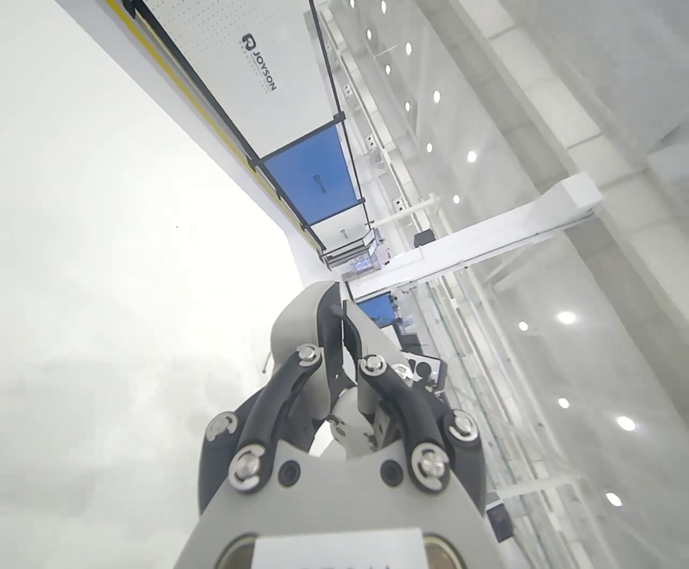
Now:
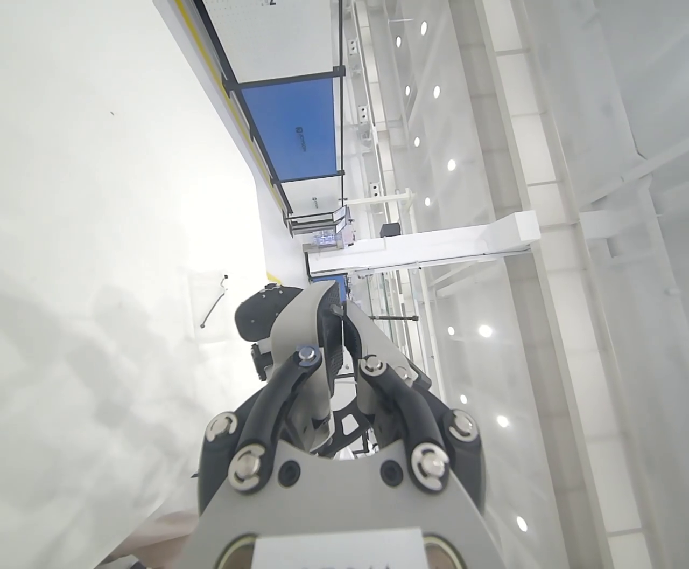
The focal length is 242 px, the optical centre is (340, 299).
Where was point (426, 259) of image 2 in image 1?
[470, 256]
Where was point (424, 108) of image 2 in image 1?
[428, 115]
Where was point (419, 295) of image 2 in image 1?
[473, 295]
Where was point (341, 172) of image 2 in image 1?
[362, 200]
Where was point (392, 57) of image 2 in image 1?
[385, 85]
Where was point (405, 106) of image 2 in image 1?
[408, 121]
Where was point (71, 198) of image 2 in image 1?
[153, 292]
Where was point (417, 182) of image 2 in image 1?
[440, 184]
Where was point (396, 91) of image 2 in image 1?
[397, 111]
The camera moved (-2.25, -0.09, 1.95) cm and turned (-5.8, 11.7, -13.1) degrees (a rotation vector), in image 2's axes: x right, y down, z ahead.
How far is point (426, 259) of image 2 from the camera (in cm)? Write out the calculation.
Match in image 1: (470, 256)
Lens distortion: small
With the camera's turn undone = (470, 256) rotated by (5.8, -11.7, 13.1) degrees = (422, 259)
Shift in x = 422 - 426 = -4 px, too small to triangulate
Depth by eye ≈ 374.4 cm
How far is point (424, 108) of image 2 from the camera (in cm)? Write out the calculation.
Match in image 1: (428, 115)
Lens distortion: small
With the camera's turn undone = (428, 115) rotated by (5.8, -11.7, 13.1) degrees = (422, 109)
Shift in x = 422 - 424 = -2 px, too small to triangulate
Depth by eye ≈ 439.2 cm
